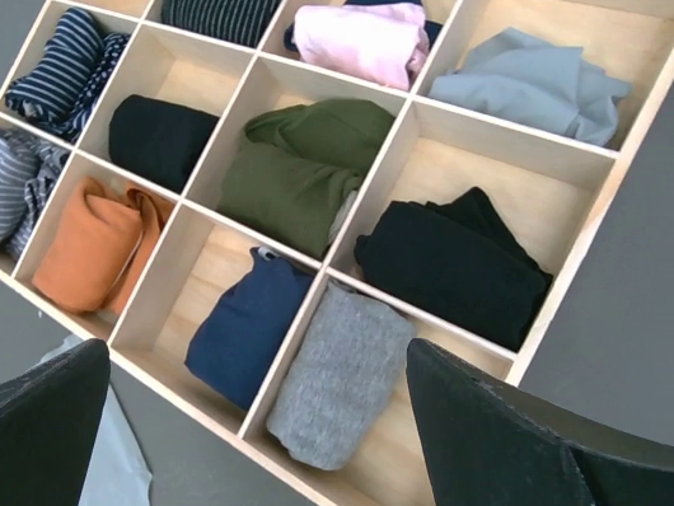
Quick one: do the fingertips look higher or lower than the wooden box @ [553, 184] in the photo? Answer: In the photo, the fingertips appear lower than the wooden box @ [553, 184].
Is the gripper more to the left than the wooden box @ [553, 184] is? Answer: yes
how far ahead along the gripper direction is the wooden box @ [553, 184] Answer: I'd say 13.5 centimeters.
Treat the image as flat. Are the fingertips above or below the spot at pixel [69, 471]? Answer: The fingertips appear above the spot at pixel [69, 471] in the image.
